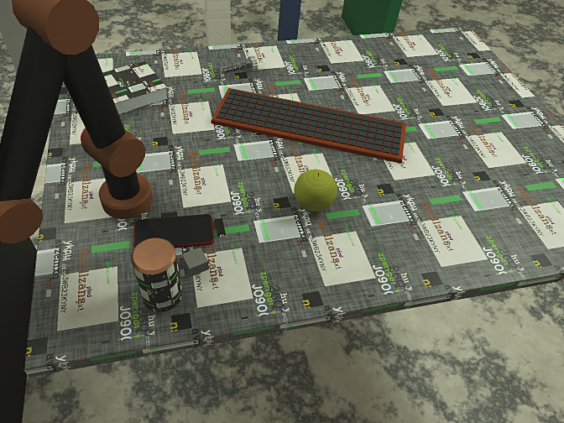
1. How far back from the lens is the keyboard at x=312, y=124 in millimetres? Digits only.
1080
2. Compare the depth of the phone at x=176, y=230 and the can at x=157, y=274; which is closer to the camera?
can
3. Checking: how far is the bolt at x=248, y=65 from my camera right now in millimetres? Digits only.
1209
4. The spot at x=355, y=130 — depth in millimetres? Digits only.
1077
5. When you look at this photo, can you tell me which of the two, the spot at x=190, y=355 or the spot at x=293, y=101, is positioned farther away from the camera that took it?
spot at x=190, y=355
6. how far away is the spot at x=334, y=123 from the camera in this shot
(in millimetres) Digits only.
1092
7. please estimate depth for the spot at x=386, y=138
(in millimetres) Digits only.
1068
